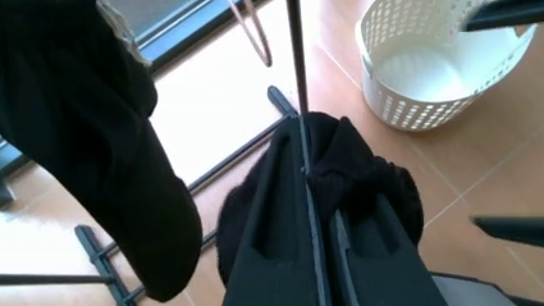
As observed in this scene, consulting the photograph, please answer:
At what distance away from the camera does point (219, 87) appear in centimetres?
142.8

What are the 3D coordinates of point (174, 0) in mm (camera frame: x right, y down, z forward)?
(-319, -498, 1368)

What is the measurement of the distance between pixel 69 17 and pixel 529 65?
4.755ft

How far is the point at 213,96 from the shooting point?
1.42m

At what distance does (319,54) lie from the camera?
1439mm

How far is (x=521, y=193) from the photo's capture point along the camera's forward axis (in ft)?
4.12

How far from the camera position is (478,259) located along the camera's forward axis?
3.982 ft

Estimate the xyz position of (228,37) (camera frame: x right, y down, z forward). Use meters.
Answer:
(-0.156, -0.406, 1.478)

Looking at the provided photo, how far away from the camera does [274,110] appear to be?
138.9cm

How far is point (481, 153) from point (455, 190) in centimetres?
15.2

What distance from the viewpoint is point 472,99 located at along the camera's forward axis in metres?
1.07

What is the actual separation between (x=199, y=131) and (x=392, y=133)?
62.9 centimetres

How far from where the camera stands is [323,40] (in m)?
1.45

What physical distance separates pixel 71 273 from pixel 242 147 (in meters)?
0.66

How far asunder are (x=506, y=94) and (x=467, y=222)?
44.9 centimetres

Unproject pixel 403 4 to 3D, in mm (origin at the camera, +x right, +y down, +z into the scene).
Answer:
(384, -436, 1219)

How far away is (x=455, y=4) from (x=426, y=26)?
0.387ft

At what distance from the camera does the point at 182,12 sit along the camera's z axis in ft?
4.66
